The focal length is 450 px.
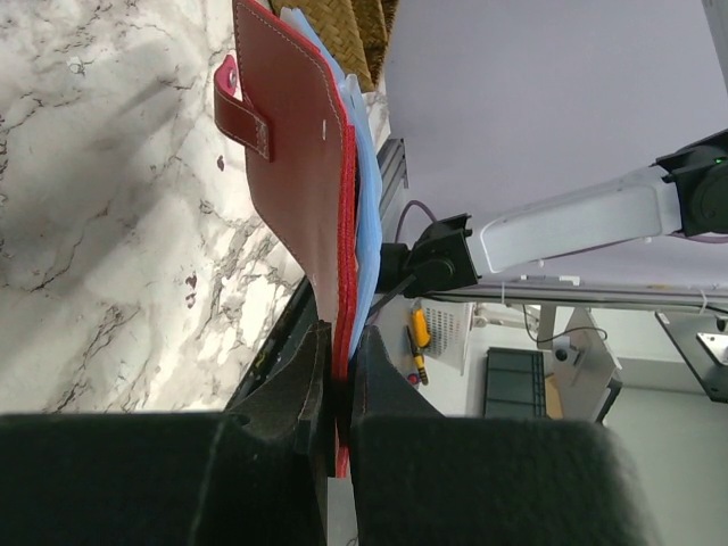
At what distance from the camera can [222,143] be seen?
28.8cm

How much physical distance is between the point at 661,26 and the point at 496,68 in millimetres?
211

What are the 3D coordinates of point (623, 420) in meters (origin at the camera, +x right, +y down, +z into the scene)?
(1.686, 0.933, 2.907)

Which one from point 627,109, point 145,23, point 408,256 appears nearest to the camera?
point 145,23

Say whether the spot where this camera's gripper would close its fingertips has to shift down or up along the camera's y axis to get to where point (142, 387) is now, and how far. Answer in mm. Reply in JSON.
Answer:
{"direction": "down", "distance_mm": 38}

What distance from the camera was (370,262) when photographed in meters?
0.118

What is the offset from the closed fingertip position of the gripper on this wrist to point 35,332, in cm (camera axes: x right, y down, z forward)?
(-12.5, 0.3, 2.6)

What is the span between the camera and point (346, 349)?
0.108 m

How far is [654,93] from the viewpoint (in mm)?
626

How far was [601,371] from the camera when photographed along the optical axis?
2.717ft

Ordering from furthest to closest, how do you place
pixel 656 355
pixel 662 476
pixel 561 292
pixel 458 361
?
pixel 656 355
pixel 662 476
pixel 458 361
pixel 561 292

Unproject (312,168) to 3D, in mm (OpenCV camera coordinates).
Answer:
(-17, -34, 139)

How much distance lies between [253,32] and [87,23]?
0.287 ft

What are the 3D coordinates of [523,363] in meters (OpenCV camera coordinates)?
(1.022, 0.556, 2.915)

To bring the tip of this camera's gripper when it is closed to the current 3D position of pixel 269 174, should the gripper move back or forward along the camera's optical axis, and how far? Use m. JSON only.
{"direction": "forward", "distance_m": 0.027}

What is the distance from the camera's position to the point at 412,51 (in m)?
0.666

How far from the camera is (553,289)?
0.825 metres

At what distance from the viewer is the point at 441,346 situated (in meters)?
1.085

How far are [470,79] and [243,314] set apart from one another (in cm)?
53.9

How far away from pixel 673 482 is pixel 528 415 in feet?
3.021

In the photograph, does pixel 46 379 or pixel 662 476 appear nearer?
pixel 46 379

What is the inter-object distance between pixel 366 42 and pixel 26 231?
35.4cm

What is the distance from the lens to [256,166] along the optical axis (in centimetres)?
18.4

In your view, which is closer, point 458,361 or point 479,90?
point 479,90

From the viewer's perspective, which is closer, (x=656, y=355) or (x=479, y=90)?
(x=479, y=90)

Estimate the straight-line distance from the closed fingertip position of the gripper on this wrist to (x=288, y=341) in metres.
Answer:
0.261

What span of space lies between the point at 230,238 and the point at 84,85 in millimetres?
128
